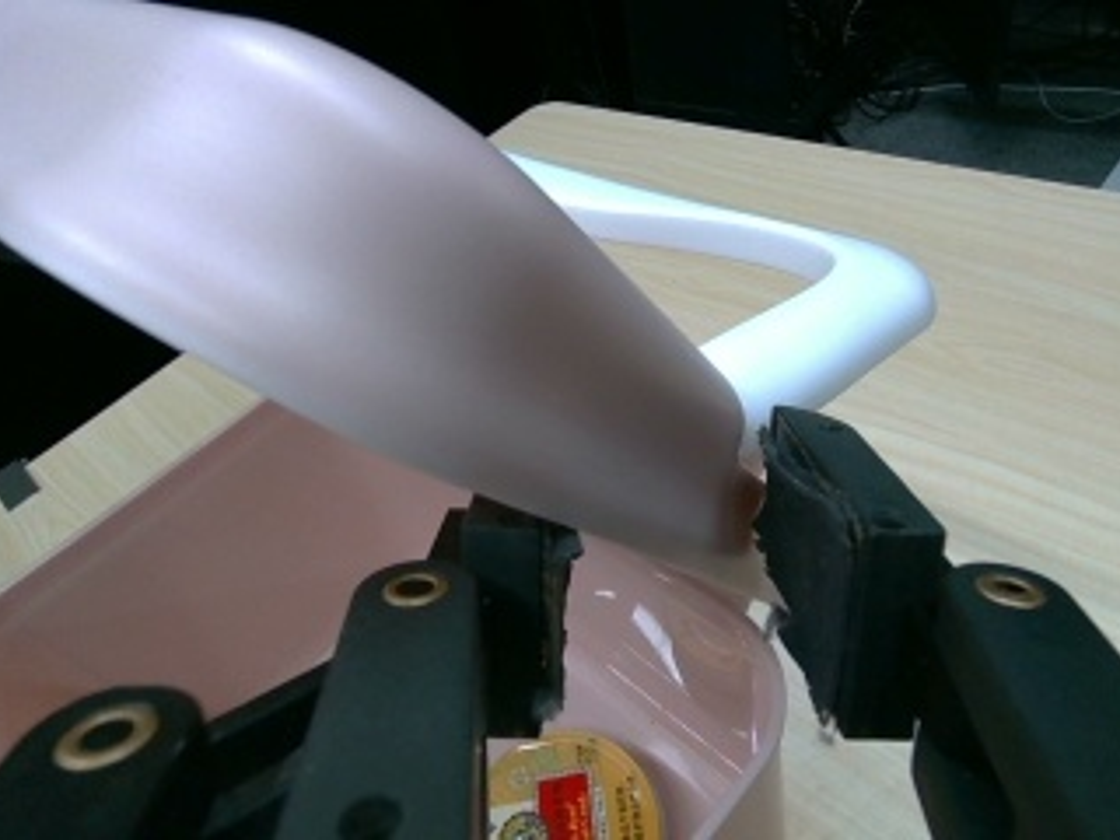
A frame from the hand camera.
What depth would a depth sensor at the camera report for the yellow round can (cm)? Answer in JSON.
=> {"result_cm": 26.0}
